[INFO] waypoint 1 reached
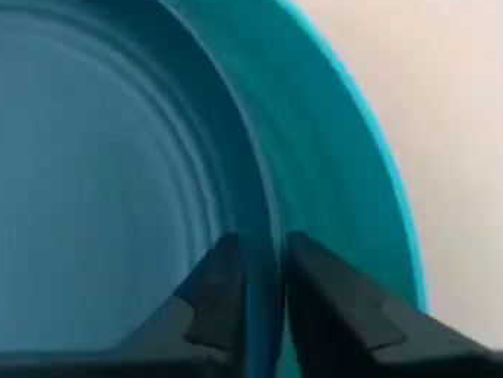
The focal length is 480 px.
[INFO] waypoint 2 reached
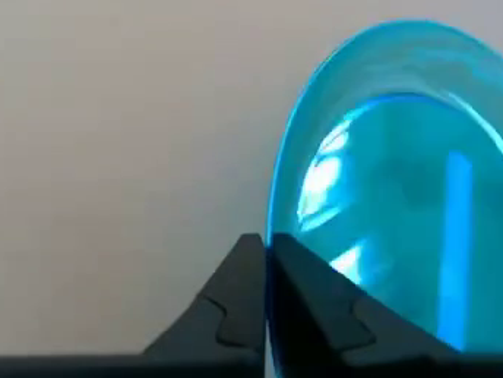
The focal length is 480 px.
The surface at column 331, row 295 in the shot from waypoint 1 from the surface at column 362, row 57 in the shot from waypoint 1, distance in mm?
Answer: The direct distance between the surface at column 331, row 295 in the shot from waypoint 1 and the surface at column 362, row 57 in the shot from waypoint 1 works out to 121 mm.
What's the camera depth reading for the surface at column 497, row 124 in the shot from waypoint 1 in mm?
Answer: The camera is separated from the surface at column 497, row 124 in the shot from waypoint 1 by 170 mm.
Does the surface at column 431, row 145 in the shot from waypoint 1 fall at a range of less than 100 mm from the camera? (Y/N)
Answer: N
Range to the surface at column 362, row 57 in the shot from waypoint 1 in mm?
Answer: Along the camera's viewing axis, the surface at column 362, row 57 in the shot from waypoint 1 is 175 mm out.
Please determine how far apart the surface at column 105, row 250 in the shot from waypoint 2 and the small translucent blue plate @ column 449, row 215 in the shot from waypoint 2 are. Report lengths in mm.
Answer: The straight-line distance between the surface at column 105, row 250 in the shot from waypoint 2 and the small translucent blue plate @ column 449, row 215 in the shot from waypoint 2 is 109 mm.
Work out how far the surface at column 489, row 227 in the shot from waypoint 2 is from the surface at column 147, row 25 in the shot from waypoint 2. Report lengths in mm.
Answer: The distance of the surface at column 489, row 227 in the shot from waypoint 2 from the surface at column 147, row 25 in the shot from waypoint 2 is about 136 mm.
